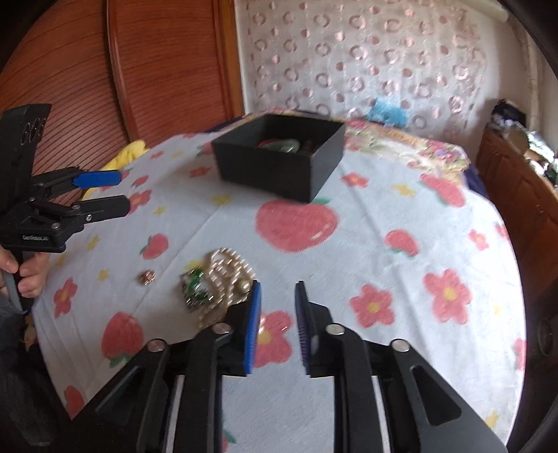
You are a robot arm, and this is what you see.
From where this photo was taken, how far away is the spot at column 232, row 369 (centimeters)? A rough figure will do. Answer: 6 cm
If you measured straight from the small gold bead seen at column 146, row 277 to the spot at column 313, row 321 with a ruler, what would you get (centimeters)? A rough figure will do. Answer: 15 cm
How far away does the small gold bead seen at column 146, row 277 sit from the point where this was shot (centimeters)? A rough figure will do. Answer: 16 cm
